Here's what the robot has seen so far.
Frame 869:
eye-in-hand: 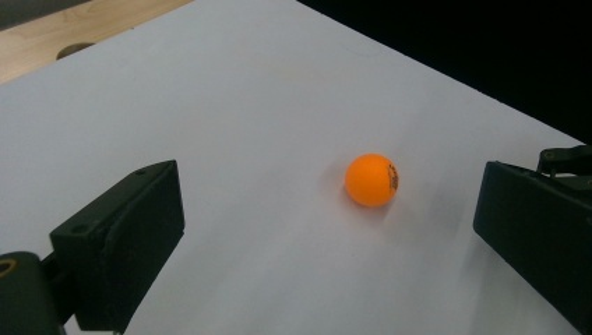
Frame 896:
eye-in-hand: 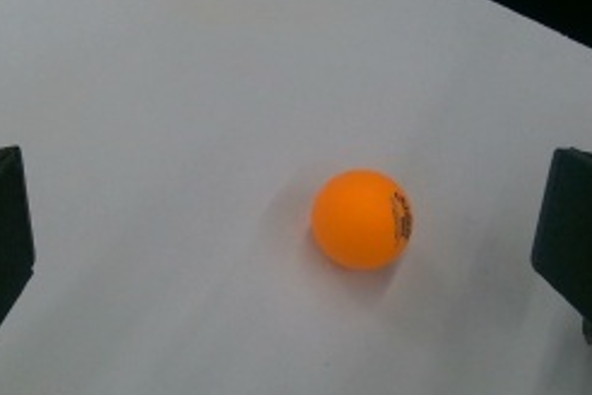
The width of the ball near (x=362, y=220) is four centimetres.
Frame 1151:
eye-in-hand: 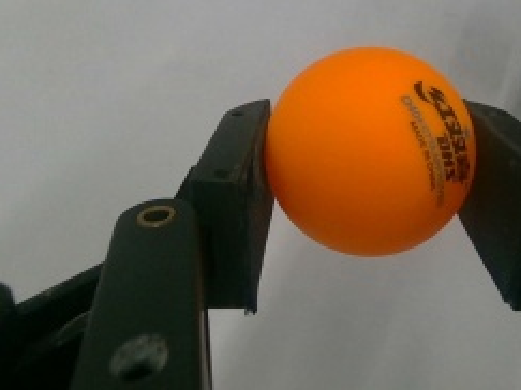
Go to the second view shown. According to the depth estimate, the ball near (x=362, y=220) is twenty centimetres from the camera.
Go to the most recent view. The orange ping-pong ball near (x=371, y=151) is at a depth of eight centimetres.
